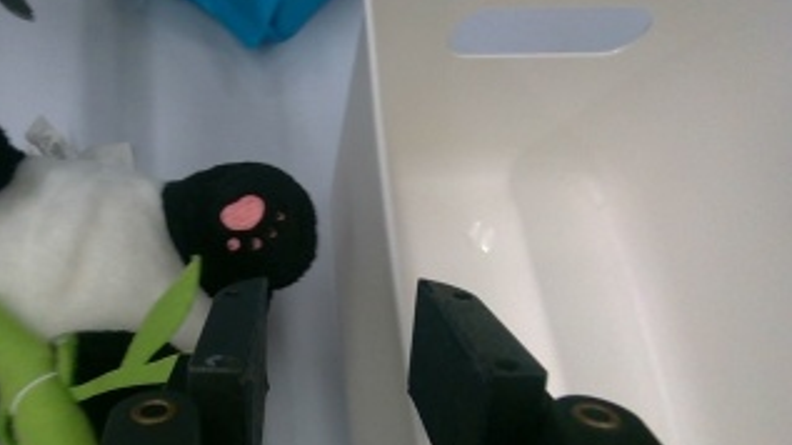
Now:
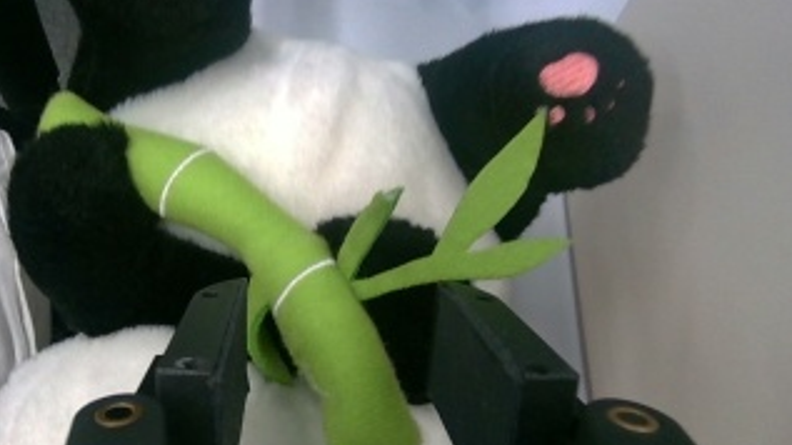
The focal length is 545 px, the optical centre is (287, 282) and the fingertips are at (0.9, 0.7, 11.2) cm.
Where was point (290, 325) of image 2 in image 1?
[20, 426]
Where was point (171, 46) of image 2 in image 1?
out of view
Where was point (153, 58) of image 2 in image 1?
out of view
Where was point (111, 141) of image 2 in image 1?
out of view
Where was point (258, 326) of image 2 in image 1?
[4, 425]
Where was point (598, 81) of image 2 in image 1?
[263, 217]
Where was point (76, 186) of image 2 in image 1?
out of view
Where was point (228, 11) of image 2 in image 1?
out of view
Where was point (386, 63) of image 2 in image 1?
[137, 187]
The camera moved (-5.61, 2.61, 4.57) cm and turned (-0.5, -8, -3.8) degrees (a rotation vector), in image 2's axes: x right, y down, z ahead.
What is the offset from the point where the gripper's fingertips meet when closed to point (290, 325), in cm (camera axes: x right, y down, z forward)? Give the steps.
In image 1: (20, 426)
Lens distortion: small
Without the rotation = (20, 426) rotated by (0.5, 8, 3.8) degrees = (101, 398)
Disparity in x = 101 - 290 = -189 px
Pixels from centre = 101 - 287 = -186 px
Depth = (focal length · move right - pixels from centre · move ahead) / disparity = (545 · (-5.61) - (-186) · 4.57) / (-189) = (-3057.45 - (-850.02)) / (-189) = -2207.43 / (-189) = 11.7 cm
Right of the camera = (x - centre x) · depth / focal length = (290 - 287) · 11.7 / 545 = 0.1 cm
Down from the camera = (y - centre y) · depth / focal length = (325 - 282) · 11.7 / 545 = 0.9 cm
From the fingertips = (right, down, depth) - fingertips = (0.1, 0.9, 11.7) - (0.9, 0.7, 11.2) = (-0.8, 0.2, 0.5) cm
Would the fingertips close on that exact spot? yes
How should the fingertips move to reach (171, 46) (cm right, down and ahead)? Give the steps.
In image 1: out of view, so can't triangulate
Depth ≈ 14.2 cm
Right of the camera = (x - centre x) · depth / focal length = (171 - 287) · 14.2 / 545 = -3.0 cm
Down from the camera = (y - centre y) · depth / focal length = (46 - 282) · 14.2 / 545 = -6.1 cm
From the fingertips = (right, down, depth) - fingertips = (-3.0, -6.1, 14.2) - (0.9, 0.7, 11.2) = (-3.9, -6.8, 3.0) cm
Would the fingertips close on that exact spot? no
